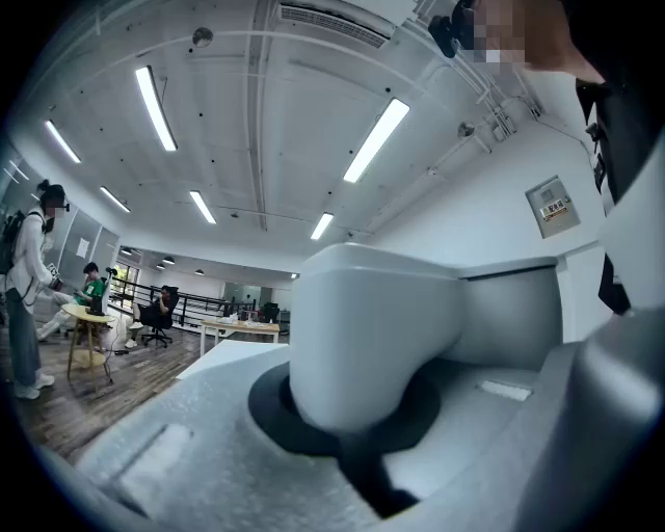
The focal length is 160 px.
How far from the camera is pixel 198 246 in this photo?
12.100 ft

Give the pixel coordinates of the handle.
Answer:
(373,334)

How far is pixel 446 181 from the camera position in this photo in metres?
1.90

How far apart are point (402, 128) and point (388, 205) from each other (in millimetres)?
1419

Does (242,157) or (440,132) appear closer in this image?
(440,132)

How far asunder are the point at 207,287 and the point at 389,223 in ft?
20.56

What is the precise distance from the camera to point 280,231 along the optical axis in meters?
4.55

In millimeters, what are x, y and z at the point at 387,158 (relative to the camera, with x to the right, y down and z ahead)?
(783, -1565, 2022)

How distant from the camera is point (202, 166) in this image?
2258 millimetres

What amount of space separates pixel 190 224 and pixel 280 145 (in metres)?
3.93

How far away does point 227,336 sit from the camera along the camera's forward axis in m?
3.45

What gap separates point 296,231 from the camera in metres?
4.55

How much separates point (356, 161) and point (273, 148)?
135.4 cm

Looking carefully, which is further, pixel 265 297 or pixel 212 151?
pixel 265 297

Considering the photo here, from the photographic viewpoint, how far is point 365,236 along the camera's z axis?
4266mm

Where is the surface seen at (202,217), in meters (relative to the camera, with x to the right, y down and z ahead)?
(-3.997, -1.388, 3.837)

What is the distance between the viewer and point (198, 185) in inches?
106.38

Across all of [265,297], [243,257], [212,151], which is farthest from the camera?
[265,297]
